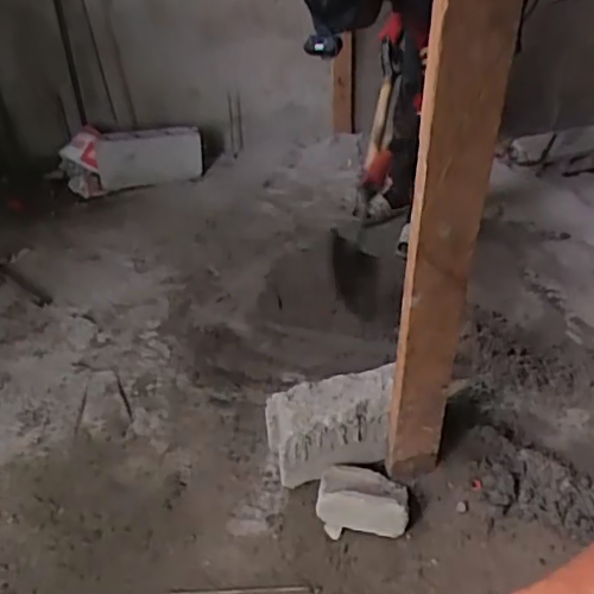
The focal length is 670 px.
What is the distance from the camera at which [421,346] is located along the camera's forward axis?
128.8 cm

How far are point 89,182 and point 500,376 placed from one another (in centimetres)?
175.1

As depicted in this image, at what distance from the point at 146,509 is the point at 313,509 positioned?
14.71 inches

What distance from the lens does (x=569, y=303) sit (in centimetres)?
211.2

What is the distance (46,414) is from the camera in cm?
171.5

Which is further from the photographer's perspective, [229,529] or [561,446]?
[561,446]

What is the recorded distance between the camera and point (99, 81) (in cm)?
258.1

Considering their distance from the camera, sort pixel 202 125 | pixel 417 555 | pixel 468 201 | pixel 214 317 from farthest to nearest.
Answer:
1. pixel 202 125
2. pixel 214 317
3. pixel 417 555
4. pixel 468 201

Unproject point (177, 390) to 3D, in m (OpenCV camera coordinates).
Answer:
(-0.319, 0.249, 1.787)

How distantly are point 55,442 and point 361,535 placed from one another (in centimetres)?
77.9

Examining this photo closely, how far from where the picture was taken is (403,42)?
2.42 metres

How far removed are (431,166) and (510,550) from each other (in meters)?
0.86

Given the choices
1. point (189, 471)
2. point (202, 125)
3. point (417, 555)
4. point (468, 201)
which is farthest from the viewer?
point (202, 125)

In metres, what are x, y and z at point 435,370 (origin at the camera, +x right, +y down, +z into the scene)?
(0.280, 0.148, 1.355)

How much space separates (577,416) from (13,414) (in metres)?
1.44

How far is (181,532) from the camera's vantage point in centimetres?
145.2

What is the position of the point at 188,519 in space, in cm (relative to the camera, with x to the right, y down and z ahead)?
(-24.0, 49.2, 147.4)

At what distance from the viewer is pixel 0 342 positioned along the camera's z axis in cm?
192.1

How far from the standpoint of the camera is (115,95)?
2.62 meters

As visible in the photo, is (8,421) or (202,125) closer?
(8,421)

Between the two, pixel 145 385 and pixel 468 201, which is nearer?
pixel 468 201

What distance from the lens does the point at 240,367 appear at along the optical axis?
1.84 meters

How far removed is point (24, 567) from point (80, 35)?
1.90 meters
